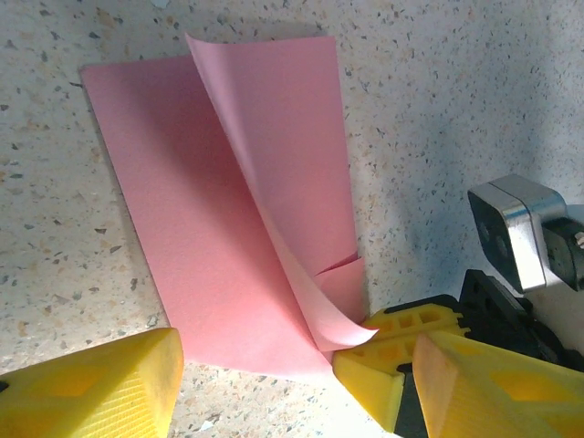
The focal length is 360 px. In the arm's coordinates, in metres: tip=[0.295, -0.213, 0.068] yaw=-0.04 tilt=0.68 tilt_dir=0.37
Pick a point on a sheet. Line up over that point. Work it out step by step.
Sheet: pixel (210, 237)
Going straight down, the gripper lands at: (210, 281)
Error right in the picture: about 0.001 m
Error up in the picture: about 0.018 m
Picture right, in the arm's axes = (cos(yaw), sin(yaw)) = (cos(-0.04), sin(-0.04)) = (0.999, -0.040)
Picture up, in the arm's axes = (-sin(yaw), cos(yaw)) = (0.040, 0.999)
Move = error right * picture right + error up * picture up = 0.001 * (0.999, -0.040) + 0.018 * (0.040, 0.999) = (0.002, 0.018) m
New position = tip + move = (0.295, -0.213) + (0.002, 0.018) = (0.297, -0.195) m
Length of the move = sqrt(0.002^2 + 0.018^2) = 0.018 m
Lined up to begin with (within 0.02 m)? 0.018 < 0.02, so yes
